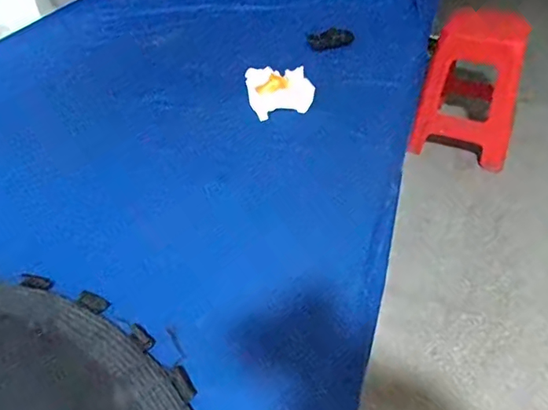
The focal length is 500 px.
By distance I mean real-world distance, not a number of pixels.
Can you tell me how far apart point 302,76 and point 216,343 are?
1.990ft

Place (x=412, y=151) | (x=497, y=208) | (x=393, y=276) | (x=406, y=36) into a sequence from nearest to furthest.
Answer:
(x=406, y=36) < (x=393, y=276) < (x=497, y=208) < (x=412, y=151)

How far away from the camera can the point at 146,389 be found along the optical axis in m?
0.49

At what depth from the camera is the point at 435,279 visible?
152.0cm

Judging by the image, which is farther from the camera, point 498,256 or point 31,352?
point 498,256

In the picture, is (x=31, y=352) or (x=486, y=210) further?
(x=486, y=210)

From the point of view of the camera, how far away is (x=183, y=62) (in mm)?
1130

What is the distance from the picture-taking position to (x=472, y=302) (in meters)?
1.47

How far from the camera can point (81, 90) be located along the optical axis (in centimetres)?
104.5

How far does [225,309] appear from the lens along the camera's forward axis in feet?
1.89

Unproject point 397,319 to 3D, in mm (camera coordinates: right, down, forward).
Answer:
(360, 333, 1442)

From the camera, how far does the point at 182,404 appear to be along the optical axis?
0.47 metres

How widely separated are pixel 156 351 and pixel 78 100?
678 mm

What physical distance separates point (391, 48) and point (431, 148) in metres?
0.87

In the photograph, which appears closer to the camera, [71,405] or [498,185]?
[71,405]

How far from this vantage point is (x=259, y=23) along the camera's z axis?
1.22 metres

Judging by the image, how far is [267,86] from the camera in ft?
3.11

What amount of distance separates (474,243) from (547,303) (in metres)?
0.30

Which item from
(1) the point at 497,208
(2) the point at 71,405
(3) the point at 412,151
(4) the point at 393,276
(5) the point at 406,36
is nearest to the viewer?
(2) the point at 71,405

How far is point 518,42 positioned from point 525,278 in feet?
2.78

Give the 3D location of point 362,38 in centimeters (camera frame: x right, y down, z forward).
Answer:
(20.0, -37.9, 111.7)

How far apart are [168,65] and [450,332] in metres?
1.05

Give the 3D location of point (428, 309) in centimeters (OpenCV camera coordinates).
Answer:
(45.9, 30.9, 146.6)
